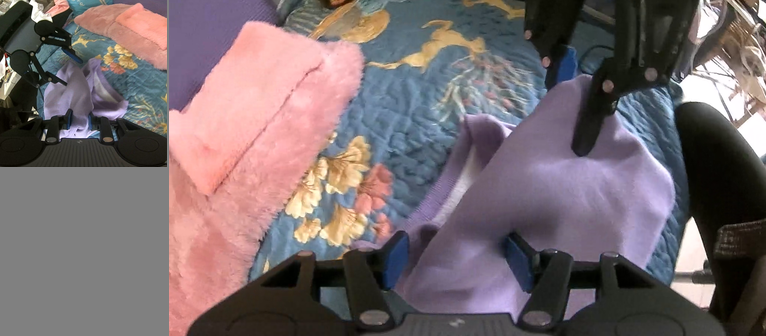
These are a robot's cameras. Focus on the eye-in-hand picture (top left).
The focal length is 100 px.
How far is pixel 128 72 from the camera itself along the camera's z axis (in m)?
0.22

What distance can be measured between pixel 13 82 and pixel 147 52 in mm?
940

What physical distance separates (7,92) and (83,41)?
2.732ft

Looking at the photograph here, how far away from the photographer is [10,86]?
686mm

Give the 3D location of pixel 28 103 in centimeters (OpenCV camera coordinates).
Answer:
(-26.1, 9.4, 39.1)

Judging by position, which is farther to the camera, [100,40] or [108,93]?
[100,40]

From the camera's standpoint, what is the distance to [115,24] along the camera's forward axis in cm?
24.4

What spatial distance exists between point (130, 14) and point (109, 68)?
19.5 cm

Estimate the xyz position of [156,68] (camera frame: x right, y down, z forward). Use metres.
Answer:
(0.193, -0.043, 0.193)

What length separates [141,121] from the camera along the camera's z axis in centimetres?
16.6

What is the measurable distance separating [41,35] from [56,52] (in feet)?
0.96

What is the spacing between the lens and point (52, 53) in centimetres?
50.9

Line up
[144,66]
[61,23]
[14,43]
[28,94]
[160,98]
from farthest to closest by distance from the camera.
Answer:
[61,23], [28,94], [144,66], [160,98], [14,43]

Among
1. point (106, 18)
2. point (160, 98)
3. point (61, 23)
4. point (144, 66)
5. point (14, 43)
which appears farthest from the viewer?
point (61, 23)

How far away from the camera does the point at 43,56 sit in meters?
0.52

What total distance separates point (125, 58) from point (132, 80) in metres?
0.07

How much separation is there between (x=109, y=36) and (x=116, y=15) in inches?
3.53

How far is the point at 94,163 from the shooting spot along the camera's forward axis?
32 millimetres

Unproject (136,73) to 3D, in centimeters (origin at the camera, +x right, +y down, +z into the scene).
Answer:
(13.4, -2.6, 21.4)

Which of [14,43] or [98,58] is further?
[98,58]

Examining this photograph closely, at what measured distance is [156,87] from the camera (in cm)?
17.7

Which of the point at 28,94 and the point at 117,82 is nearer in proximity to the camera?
the point at 117,82

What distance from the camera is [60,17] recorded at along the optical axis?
477 mm
